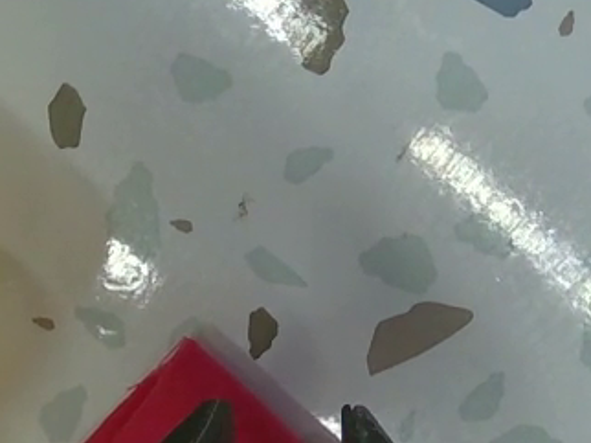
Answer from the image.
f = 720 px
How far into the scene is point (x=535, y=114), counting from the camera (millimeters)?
159 mm
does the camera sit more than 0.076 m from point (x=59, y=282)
yep
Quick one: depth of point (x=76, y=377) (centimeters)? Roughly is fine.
17 cm
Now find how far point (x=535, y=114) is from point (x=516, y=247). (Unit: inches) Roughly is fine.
1 in
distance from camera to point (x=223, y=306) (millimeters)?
169 mm
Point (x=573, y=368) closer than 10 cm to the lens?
nope
